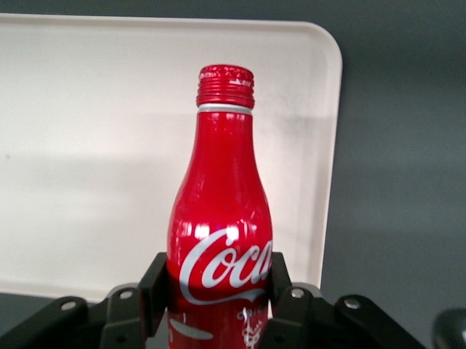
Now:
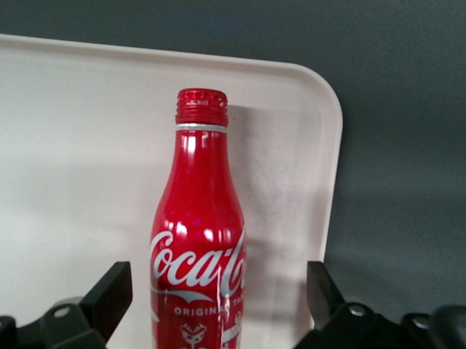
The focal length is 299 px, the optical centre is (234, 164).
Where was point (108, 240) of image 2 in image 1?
[177, 161]
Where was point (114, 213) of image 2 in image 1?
[180, 142]
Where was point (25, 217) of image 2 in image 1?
[116, 149]
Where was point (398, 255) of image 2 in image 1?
[385, 158]
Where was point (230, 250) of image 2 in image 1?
moved
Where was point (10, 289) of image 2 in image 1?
[110, 201]
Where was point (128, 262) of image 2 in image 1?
on the gripper
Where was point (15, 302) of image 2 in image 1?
[114, 210]
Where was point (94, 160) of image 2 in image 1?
[163, 105]
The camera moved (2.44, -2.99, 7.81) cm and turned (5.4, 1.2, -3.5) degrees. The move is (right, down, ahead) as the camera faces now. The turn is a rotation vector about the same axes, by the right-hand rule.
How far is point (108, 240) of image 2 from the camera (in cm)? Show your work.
In image 1: (177, 161)
Lens distortion: small
With the camera's turn undone = (177, 161) rotated by (-5.4, -1.2, 3.5) degrees = (170, 186)
Disparity in x = 170 - 108 = 62 px
Pixels from centre = 170 - 234 = -64 px
Depth = (focal length × move right - pixels from centre × move ahead) / disparity = (299 × 2.44 - (-64) × 7.81) / 62 = (729.56 - (-499.84)) / 62 = 1229.4 / 62 = 19.8 cm
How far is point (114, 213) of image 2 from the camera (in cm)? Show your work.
In image 1: (180, 142)
Lens distortion: small
With the camera's turn undone = (180, 142) rotated by (-5.4, -1.2, 3.5) degrees = (174, 167)
Disparity in x = 174 - 114 = 60 px
Pixels from centre = 174 - 234 = -60 px
Depth = (focal length × move right - pixels from centre × move ahead) / disparity = (299 × 2.44 - (-60) × 7.81) / 60 = (729.56 - (-468.6)) / 60 = 1198.16 / 60 = 20.0 cm
